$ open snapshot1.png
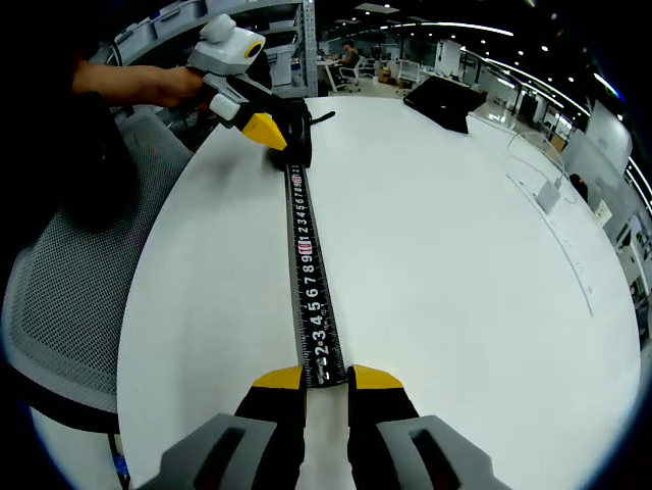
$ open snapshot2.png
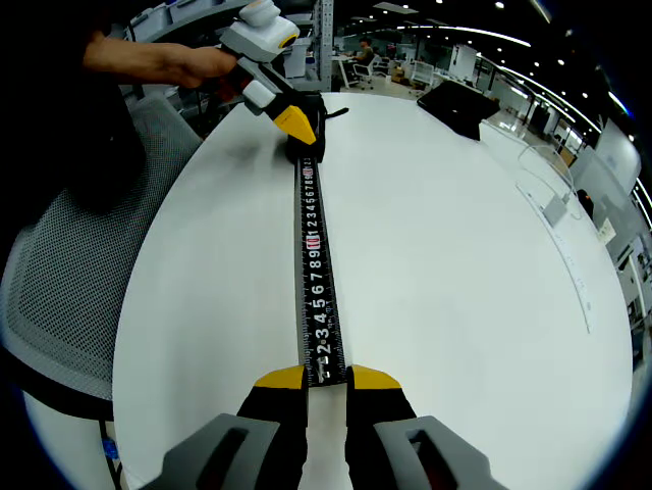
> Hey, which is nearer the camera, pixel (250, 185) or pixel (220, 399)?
pixel (220, 399)
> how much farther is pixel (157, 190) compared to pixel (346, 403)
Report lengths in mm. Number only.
123
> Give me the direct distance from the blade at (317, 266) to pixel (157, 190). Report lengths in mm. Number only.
285
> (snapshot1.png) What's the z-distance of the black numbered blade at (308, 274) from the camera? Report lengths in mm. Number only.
158
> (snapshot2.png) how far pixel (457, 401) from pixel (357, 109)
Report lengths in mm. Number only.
512
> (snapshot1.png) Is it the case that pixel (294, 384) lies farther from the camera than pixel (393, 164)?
nope
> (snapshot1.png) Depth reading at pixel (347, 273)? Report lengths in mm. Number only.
170
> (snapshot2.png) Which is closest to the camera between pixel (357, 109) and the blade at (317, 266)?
blade at (317, 266)
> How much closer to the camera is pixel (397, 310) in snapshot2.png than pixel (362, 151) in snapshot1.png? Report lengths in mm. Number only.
130
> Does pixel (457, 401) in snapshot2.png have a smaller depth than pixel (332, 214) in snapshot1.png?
yep
